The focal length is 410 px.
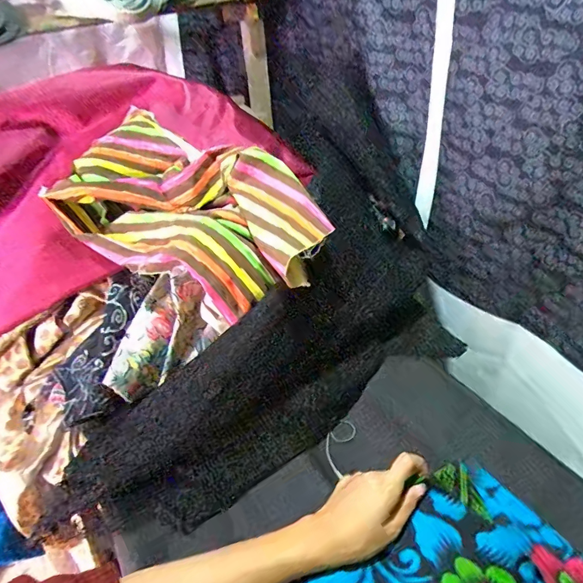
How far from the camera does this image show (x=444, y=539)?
0.40 m

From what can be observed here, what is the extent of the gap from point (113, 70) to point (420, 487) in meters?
0.75

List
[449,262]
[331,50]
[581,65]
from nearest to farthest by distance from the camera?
[581,65]
[449,262]
[331,50]

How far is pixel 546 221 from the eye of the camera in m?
0.60

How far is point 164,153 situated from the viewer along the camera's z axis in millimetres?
600

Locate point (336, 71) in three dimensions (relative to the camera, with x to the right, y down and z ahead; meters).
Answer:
(0.091, -0.442, 0.829)

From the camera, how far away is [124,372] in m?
0.50

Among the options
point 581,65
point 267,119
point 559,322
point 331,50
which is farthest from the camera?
point 267,119

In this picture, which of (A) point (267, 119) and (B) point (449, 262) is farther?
(A) point (267, 119)

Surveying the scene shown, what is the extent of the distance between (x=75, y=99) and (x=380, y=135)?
51.5cm

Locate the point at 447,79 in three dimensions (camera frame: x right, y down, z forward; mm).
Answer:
(234, -318, 619)

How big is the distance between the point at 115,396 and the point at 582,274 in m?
0.66

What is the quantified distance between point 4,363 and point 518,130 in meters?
0.79

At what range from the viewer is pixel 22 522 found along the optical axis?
0.63 m

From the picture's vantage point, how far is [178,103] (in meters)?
0.68

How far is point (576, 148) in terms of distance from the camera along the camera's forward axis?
53.0 cm

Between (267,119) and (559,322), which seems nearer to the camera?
(559,322)

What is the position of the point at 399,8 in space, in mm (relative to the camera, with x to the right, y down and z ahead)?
(164, -428, 627)

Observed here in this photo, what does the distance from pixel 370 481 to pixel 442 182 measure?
1.670 feet

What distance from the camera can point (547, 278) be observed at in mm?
632

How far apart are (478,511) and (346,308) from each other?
281mm

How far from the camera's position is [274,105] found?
1.06 metres

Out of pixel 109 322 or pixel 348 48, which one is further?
pixel 348 48
